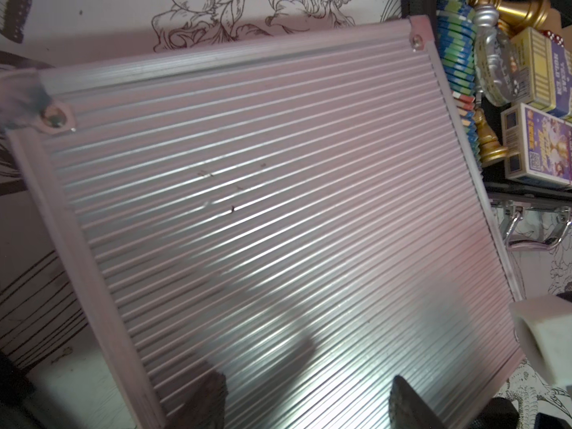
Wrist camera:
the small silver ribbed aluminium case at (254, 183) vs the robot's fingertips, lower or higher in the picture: higher
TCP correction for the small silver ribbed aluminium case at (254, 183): 22 millimetres to the left / 56 millimetres up
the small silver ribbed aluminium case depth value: 111 millimetres
